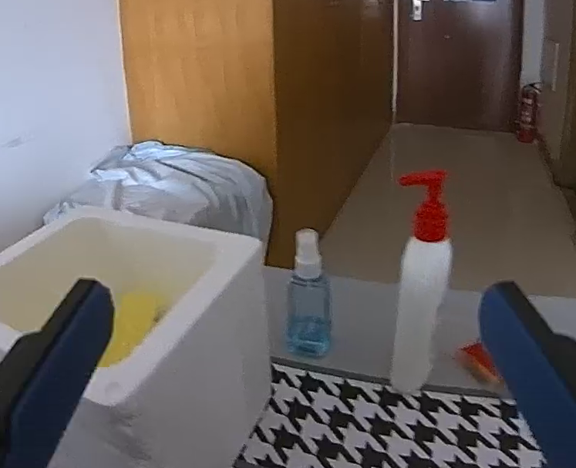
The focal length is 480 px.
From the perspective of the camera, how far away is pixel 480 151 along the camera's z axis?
3.131 meters

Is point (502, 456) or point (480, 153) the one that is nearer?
point (502, 456)

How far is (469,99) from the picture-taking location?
11.508 ft

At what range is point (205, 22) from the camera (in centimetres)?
138.1

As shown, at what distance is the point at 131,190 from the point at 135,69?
1.559 ft

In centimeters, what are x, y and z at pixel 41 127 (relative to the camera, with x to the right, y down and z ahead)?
(-75.2, -29.6, 126.9)

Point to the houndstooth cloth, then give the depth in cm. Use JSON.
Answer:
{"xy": [371, 443], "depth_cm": 35.8}

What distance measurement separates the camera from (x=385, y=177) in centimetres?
279.3

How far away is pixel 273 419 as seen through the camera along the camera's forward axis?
1.273ft

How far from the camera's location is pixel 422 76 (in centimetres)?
356.0

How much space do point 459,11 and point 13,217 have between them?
11.093ft

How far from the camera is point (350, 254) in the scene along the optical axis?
2059 mm

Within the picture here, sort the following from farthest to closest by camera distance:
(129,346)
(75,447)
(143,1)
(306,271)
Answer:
(143,1) → (306,271) → (129,346) → (75,447)

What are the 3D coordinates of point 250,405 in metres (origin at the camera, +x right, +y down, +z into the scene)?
(-0.029, 0.138, 0.360)

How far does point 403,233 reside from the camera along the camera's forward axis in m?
2.206

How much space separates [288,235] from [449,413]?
1373 millimetres

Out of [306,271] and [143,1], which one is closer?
[306,271]

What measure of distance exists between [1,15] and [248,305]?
120.6 cm
